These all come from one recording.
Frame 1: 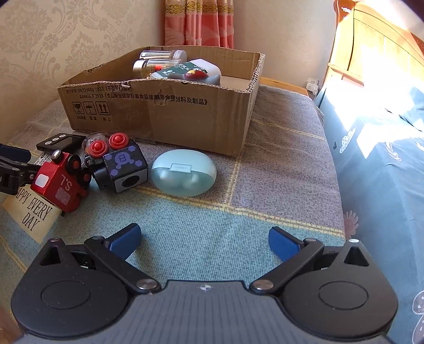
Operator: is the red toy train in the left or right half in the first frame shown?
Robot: left
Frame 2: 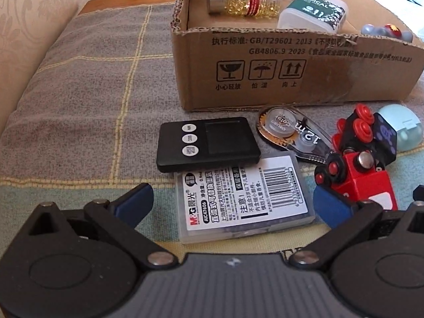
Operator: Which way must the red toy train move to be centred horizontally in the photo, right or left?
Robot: left
